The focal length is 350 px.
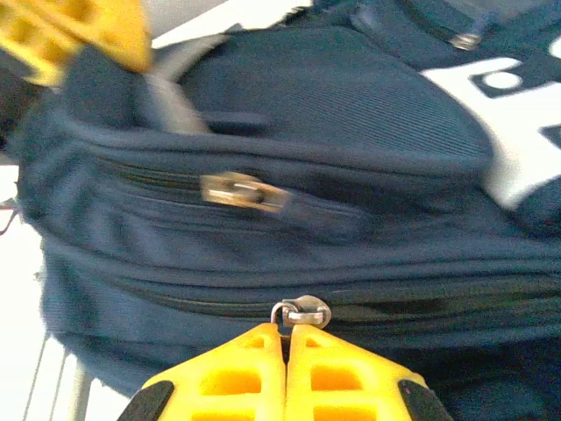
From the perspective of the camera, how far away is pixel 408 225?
116 millimetres

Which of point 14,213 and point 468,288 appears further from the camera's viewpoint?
point 14,213

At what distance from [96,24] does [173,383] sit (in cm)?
13.9

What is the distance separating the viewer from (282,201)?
0.103 metres

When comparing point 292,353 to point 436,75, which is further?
point 436,75

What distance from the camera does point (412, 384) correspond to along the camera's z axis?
0.062 metres

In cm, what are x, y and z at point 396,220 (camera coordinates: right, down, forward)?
(3.9, 0.2, 11.6)

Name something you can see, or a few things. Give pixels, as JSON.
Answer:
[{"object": "bag", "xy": [307, 105]}]

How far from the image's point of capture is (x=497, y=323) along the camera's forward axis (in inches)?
4.36

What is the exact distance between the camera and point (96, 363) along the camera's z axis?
4.61 inches

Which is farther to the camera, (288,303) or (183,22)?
(183,22)

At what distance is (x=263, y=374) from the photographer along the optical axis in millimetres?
67

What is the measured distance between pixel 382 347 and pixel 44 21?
17.3 centimetres

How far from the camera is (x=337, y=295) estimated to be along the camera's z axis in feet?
0.338

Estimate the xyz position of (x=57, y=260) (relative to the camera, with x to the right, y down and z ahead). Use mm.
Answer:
(-78, 16, 120)

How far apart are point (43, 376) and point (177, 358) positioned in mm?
256

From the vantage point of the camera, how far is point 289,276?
103 mm

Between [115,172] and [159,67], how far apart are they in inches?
2.86
